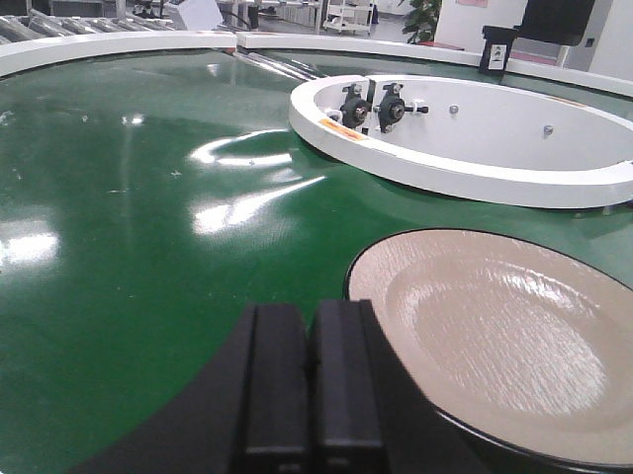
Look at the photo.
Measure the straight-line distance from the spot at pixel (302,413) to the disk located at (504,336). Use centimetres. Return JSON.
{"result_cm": 27.5}

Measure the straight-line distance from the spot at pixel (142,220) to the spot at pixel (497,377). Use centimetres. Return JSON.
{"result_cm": 32.0}

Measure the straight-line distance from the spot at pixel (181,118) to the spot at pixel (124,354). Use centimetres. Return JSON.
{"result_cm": 50.0}

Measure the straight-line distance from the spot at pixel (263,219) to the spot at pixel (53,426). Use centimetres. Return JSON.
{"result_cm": 26.3}

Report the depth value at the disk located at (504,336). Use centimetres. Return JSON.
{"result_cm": 32.1}

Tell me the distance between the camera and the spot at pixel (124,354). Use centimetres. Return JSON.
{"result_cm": 30.1}

